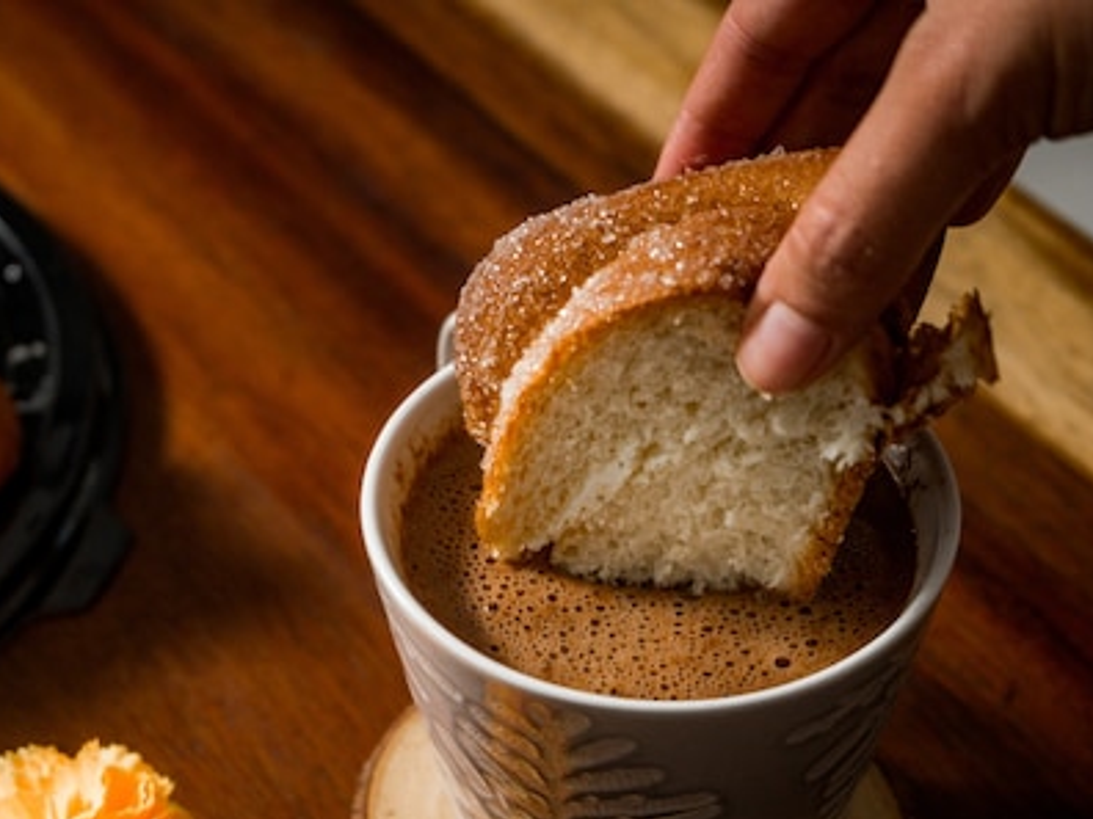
### Please give distance of the piece of bread located at (x=672, y=390) from the ceramic mug located at (x=647, y=762).
[A] 10.9 centimeters
[B] 5.6 centimeters
[B]

### Tell me if the ceramic mug is beyond 20 centimeters from the camera.
[A] No
[B] Yes
[B]

### Which of the two, the point at (x=881, y=4) or the mug rim, is further from the camera?
[A] the point at (x=881, y=4)
[B] the mug rim
[A]

### The point at (x=481, y=365) and the mug rim located at (x=575, y=696): distance?
[A] 3.3 centimeters
[B] 1.1 centimeters
[C] 5.7 centimeters
[D] 1.9 centimeters
[C]

### Q: distance between the point at (x=796, y=326) and the point at (x=881, y=4)?
[A] 5.4 centimeters
[B] 22.9 centimeters
[C] 2.6 centimeters
[D] 11.1 centimeters
[D]

### is the point at (x=481, y=365) more distant from the lens than the point at (x=56, y=572)
[A] No
[B] Yes
[A]

### depth of the point at (x=796, y=326)
[A] 62.2 centimeters
[B] 39.6 centimeters
[B]

### What's the camera depth reading for the piece of bread located at (x=672, y=390)?
[A] 26.3 centimeters
[B] 42.0 centimeters
[B]

